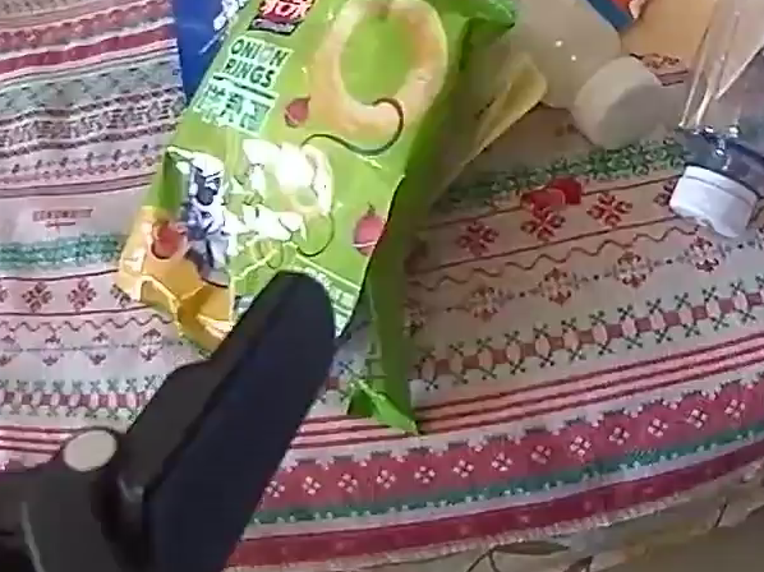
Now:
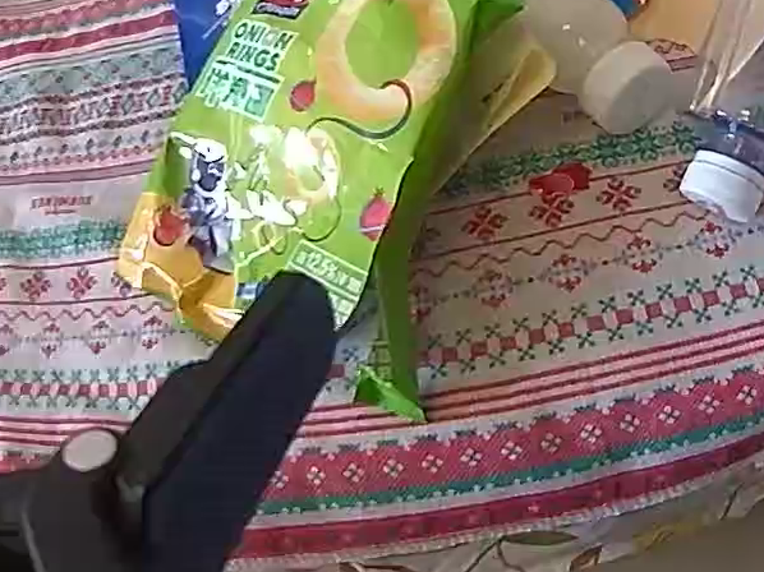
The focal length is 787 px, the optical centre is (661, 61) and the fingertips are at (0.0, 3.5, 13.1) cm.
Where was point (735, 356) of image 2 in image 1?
[724, 370]
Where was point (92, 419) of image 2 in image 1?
[92, 425]
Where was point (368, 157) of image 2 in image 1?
[361, 173]
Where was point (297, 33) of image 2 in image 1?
[291, 50]
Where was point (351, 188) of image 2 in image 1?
[345, 204]
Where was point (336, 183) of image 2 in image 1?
[330, 199]
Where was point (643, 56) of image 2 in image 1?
[634, 72]
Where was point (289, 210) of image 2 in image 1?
[284, 224]
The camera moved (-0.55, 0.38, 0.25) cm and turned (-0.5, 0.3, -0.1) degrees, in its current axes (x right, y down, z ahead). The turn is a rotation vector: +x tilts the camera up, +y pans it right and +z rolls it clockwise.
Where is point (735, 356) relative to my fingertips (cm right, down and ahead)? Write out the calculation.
In image 1: (724, 370)
Lens distortion: large, but it has little effect on this depth
Corrected for the turn = (724, 370) rotated by (0.5, -0.3, 0.1) degrees = (719, 362)
Parallax in x = 719 - 735 = -16 px
Pixels from centre = 719 - 661 = 58 px
Depth = (focal length · move right - pixels from centre · move ahead) / parallax = (787 · (-0.55) - 58 · 0.25) / (-16) = (-432.85 - 14.5) / (-16) = -447.35 / (-16) = 28.0 cm
Right of the camera ≈ 2.8 cm
Down from the camera ≈ 11.1 cm
Offset = (right, down, depth) - fingertips = (2.8, 11.1, 28.0) - (0.0, 3.5, 13.1) = (2.8, 7.6, 14.9) cm
Between the fingers? no
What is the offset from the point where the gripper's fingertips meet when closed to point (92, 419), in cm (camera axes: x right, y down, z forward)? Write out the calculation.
In image 1: (92, 425)
Lens distortion: too large to triangulate
Estimated depth ≈ 22.8 cm
Right of the camera ≈ -22.7 cm
Down from the camera ≈ 14.3 cm
Offset = (right, down, depth) - fingertips = (-22.7, 14.3, 22.8) - (0.0, 3.5, 13.1) = (-22.7, 10.8, 9.7) cm
Between the fingers? no
